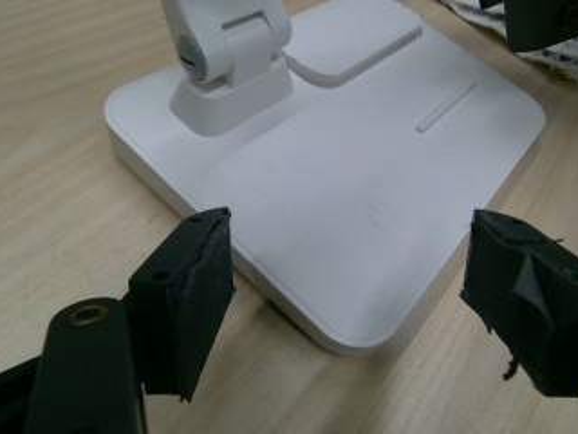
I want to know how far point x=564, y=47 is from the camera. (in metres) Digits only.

0.231

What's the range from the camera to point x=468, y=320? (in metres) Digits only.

0.127

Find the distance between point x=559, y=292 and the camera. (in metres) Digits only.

0.063

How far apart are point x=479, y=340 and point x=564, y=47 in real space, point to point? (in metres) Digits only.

0.212

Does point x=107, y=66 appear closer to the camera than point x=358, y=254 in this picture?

no

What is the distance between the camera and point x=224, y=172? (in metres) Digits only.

0.129

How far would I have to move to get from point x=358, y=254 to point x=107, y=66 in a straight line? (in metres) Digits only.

0.135

